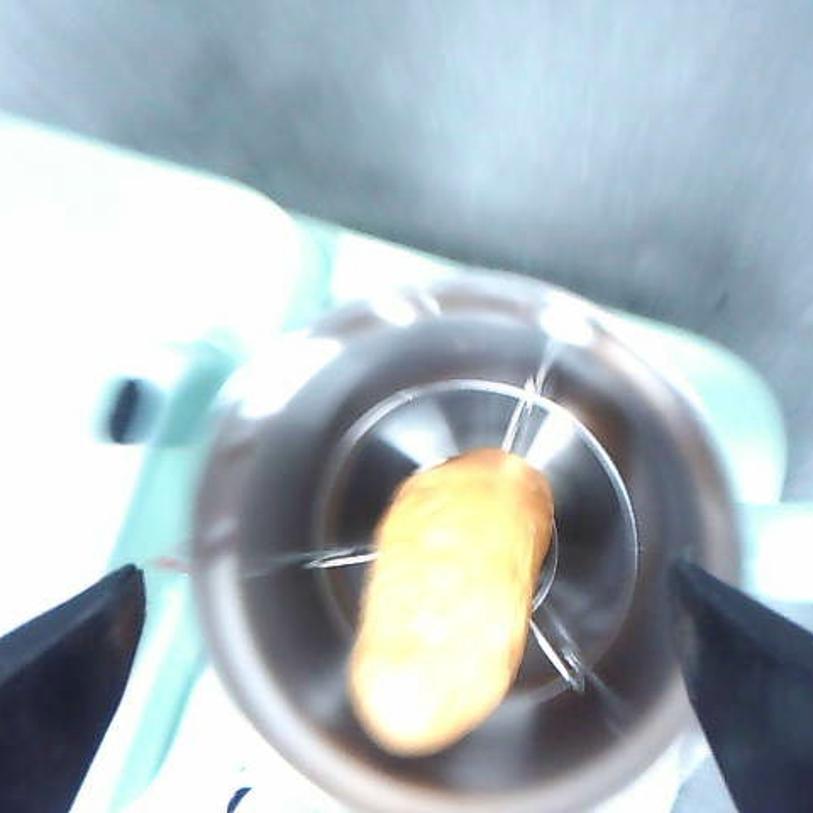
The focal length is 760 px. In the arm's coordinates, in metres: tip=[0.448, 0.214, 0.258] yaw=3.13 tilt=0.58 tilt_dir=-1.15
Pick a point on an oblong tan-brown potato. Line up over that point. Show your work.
Oblong tan-brown potato: at (464, 532)
Where the gripper would land: (482, 564)
Gap right in the picture ≈ -0.005 m
Gap up in the picture ≈ 0.008 m
Picture right, in the arm's axes = (cos(yaw), sin(yaw)) = (cos(3.13), sin(3.13)) = (-1.000, 0.012)
Picture up, in the arm's axes = (-sin(yaw), cos(yaw)) = (-0.012, -1.000)
Move = gap right × picture right + gap up × picture up = -0.005 × (-1.000, 0.012) + 0.008 × (-0.012, -1.000) = (0.005, -0.008) m
Target = tip + move = (0.448, 0.214) + (0.005, -0.008) = (0.453, 0.206) m
Distance to move = √(0.005² + (-0.008)²) = 0.009 m
Already lined up (within 0.02 m)? 0.009 < 0.02, so yes
